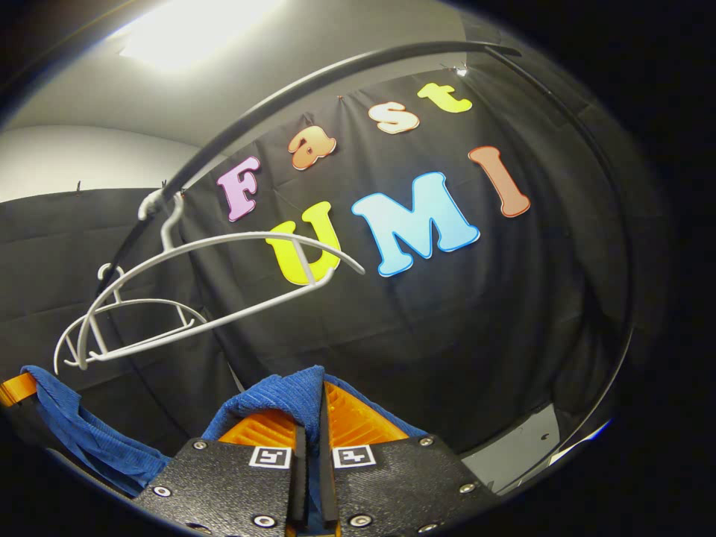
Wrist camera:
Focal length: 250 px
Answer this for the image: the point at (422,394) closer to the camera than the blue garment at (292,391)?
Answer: nope
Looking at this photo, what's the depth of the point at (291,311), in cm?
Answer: approximately 81.4 cm
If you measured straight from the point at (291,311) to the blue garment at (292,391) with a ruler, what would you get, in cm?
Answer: approximately 73.7 cm
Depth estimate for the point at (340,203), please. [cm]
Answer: approximately 82.7 cm
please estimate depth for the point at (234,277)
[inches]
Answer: approximately 36.4 in
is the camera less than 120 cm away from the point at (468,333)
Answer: yep
